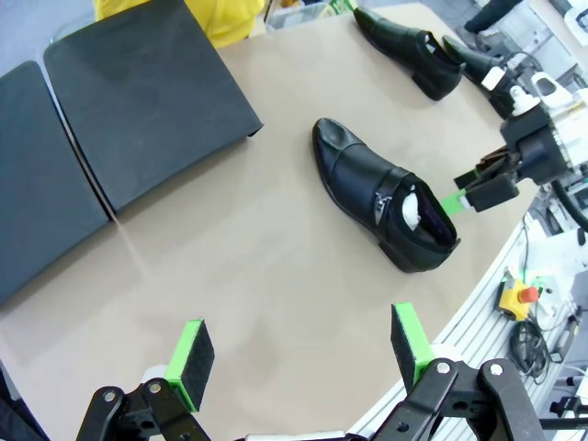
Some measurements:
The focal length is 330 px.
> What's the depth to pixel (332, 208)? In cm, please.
48.2 centimetres
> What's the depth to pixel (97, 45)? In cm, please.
33.2 centimetres
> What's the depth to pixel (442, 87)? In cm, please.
58.5 centimetres
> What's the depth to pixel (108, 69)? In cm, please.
33.9 centimetres
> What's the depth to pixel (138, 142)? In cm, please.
35.3 centimetres
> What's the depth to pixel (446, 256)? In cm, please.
42.1 centimetres
